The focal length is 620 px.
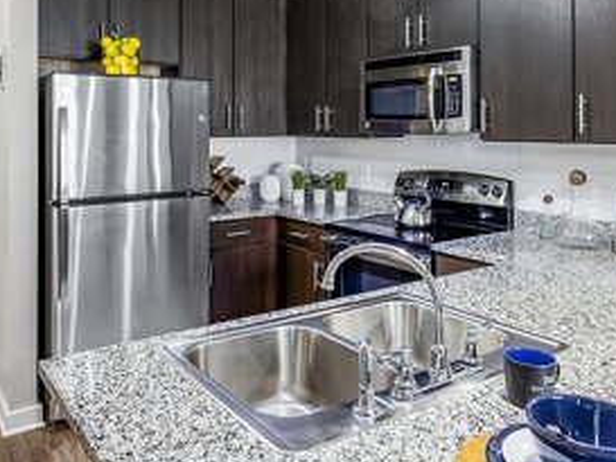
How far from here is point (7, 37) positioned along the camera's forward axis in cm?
260

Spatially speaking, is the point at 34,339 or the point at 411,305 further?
the point at 34,339

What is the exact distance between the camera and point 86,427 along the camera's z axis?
1.06 metres

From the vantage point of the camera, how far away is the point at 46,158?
275cm

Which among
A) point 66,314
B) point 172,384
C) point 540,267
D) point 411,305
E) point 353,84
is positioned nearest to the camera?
point 172,384

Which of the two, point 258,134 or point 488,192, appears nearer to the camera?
point 488,192

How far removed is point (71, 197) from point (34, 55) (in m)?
0.66

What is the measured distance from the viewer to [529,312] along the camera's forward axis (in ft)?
5.53

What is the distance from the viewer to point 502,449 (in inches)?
37.1

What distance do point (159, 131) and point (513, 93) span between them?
165 cm

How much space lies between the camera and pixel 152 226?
2982 millimetres

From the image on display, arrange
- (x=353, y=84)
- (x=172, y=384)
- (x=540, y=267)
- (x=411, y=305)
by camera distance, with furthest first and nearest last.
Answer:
(x=353, y=84)
(x=540, y=267)
(x=411, y=305)
(x=172, y=384)

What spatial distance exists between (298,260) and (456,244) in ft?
3.47

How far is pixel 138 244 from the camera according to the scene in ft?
9.70

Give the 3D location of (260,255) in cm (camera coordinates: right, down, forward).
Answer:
(-28, 13, 360)

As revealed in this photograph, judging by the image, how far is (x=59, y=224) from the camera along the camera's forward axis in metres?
2.71

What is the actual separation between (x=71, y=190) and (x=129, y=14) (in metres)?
1.16

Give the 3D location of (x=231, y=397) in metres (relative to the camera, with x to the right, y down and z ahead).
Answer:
(-0.14, 0.30, 1.18)

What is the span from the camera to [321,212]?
12.3 ft

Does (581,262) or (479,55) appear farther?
(479,55)

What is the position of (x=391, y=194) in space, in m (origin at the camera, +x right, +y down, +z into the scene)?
(0.51, -0.24, 3.84)

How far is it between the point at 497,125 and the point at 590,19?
0.59 m

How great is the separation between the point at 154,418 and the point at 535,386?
0.65 metres
